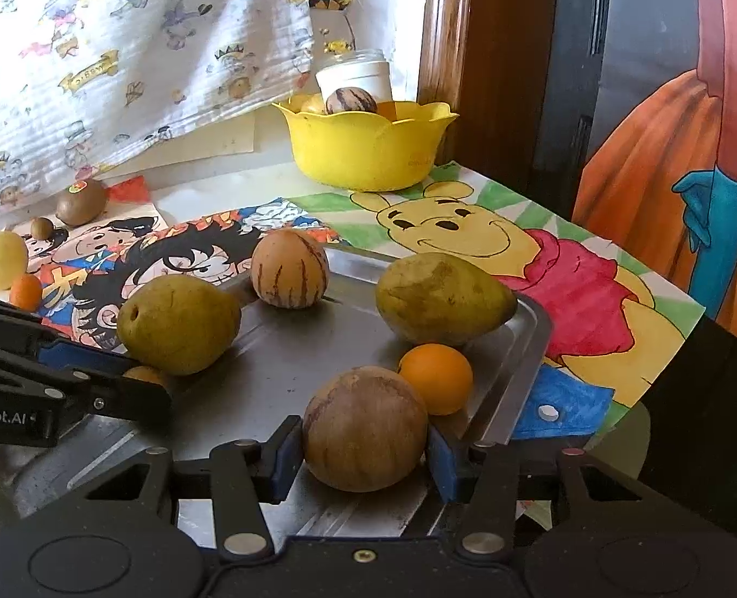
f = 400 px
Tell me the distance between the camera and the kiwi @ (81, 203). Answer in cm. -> approx. 35.3cm
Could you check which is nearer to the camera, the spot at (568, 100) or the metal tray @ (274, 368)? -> the metal tray @ (274, 368)
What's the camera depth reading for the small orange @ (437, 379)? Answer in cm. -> approx. 16.3cm
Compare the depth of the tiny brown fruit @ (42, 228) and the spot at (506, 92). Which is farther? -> the spot at (506, 92)
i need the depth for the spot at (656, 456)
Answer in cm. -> approx. 56.9cm
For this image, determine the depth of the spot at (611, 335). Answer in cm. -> approx. 26.1cm
